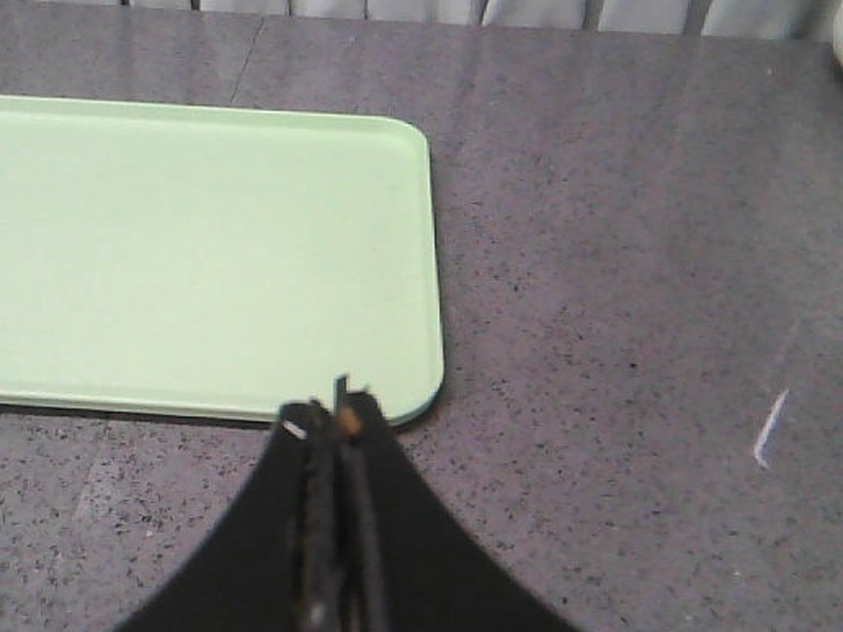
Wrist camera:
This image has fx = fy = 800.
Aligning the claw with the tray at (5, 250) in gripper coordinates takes 17 cm to the left and 8 cm down.
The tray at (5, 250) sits 36 cm from the gripper's fingertips.
